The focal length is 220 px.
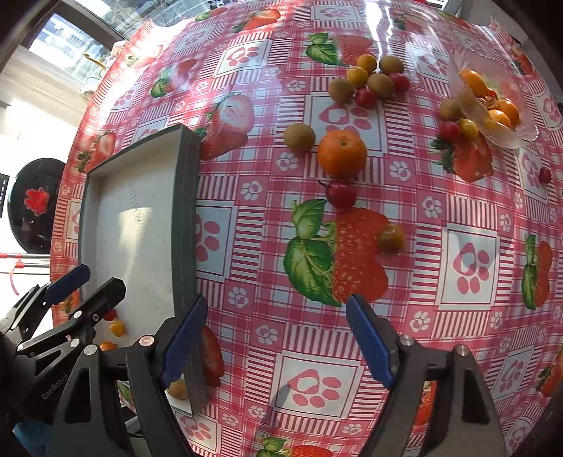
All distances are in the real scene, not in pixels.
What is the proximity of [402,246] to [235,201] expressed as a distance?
0.476 ft

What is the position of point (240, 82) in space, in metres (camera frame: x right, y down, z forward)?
(-0.043, -0.185, 0.203)

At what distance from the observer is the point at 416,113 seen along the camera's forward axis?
0.496 ft

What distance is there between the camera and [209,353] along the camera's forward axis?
7.32 inches

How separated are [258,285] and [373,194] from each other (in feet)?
0.397

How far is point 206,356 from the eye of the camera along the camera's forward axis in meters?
0.186

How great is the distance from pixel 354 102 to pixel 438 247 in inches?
6.03

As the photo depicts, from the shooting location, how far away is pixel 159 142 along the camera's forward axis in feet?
0.637

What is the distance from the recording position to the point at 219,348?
0.184 meters

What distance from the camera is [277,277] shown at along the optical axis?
0.175 meters

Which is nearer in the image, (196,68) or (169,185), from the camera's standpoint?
(169,185)

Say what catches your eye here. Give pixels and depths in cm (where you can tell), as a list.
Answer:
- small olive-brown fruit (391,239): 13.7 cm
- red cherry (340,193): 15.0 cm
- clear plastic container (493,102)
- kiwi (299,137): 15.9 cm

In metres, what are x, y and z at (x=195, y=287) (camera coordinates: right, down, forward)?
(-0.076, 0.044, 0.190)

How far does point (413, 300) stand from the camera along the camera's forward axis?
143 millimetres

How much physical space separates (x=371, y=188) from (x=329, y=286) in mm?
86

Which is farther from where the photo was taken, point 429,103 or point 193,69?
point 193,69

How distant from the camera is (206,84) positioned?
0.220 meters
